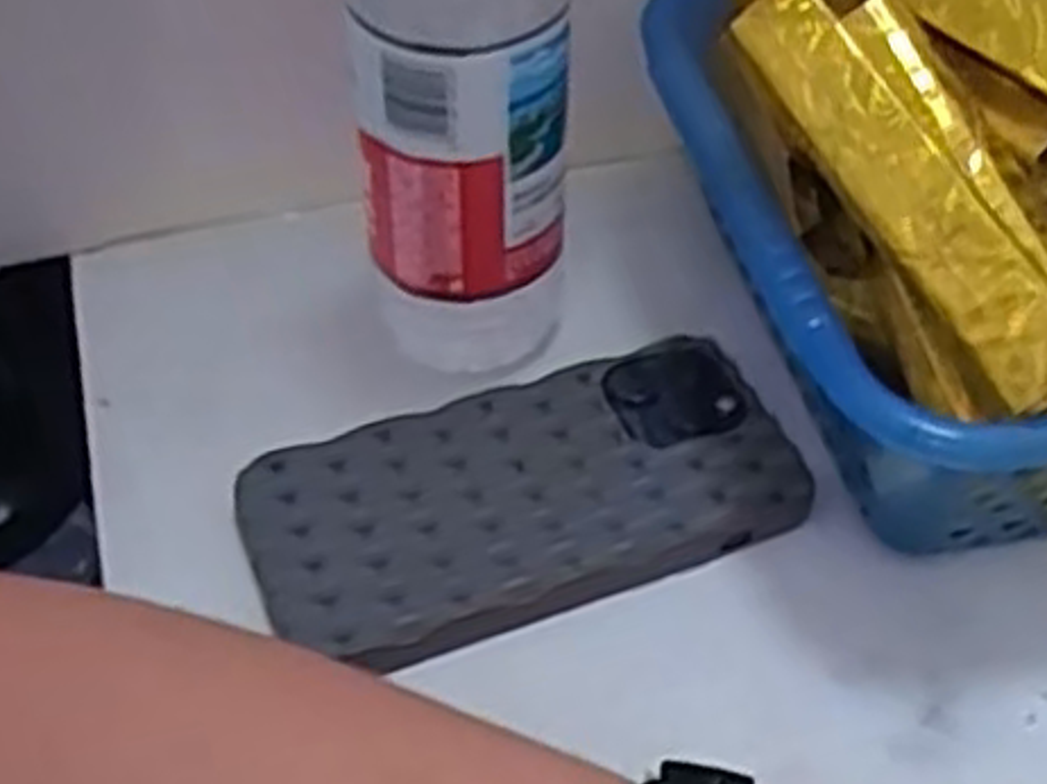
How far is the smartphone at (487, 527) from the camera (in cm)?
42.8
